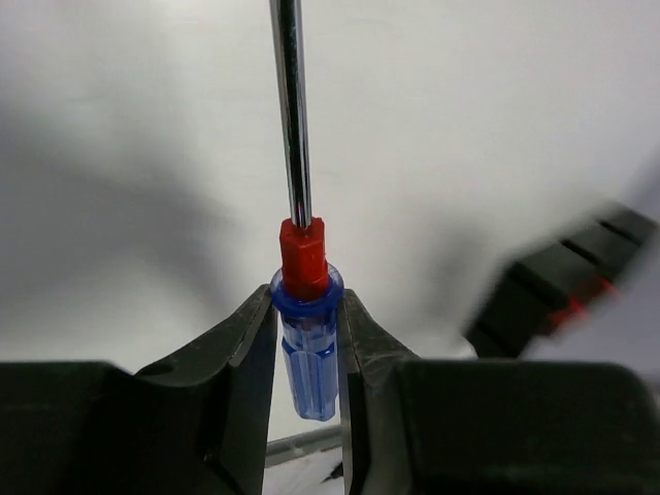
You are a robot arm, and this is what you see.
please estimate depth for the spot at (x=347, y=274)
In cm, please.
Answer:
28.4 centimetres
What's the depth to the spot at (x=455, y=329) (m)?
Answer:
0.525 metres
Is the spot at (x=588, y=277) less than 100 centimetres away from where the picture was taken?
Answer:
Yes
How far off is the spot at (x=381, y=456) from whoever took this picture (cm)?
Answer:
5.6 centimetres
